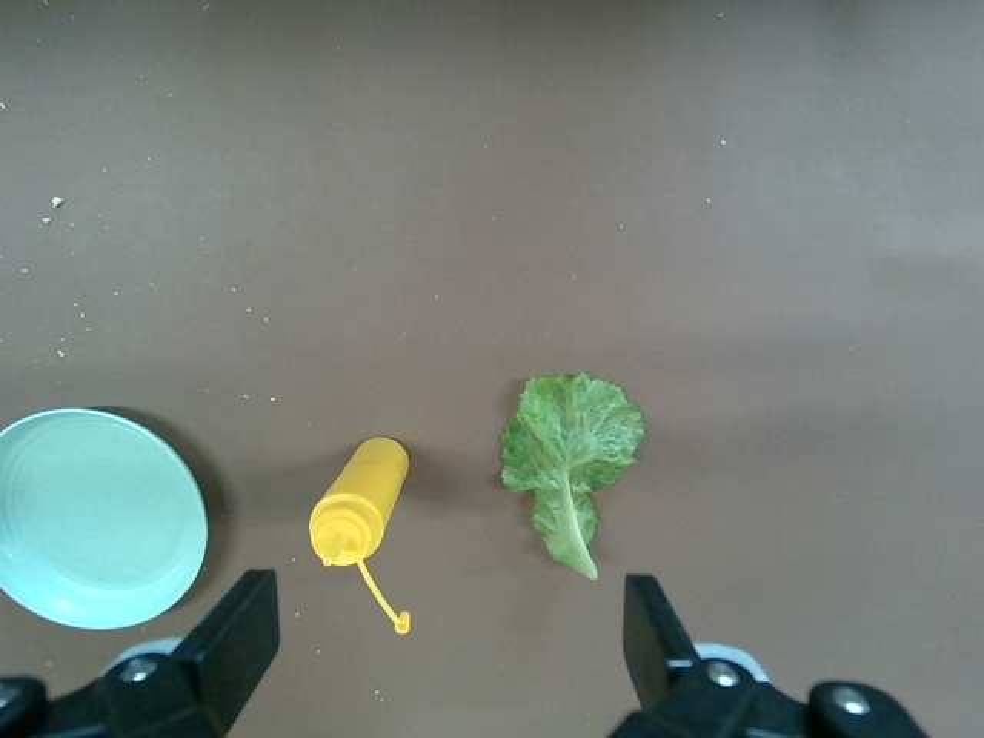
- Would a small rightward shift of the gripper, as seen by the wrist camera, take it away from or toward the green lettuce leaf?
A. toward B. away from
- A
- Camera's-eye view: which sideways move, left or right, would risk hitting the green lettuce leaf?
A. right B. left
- A
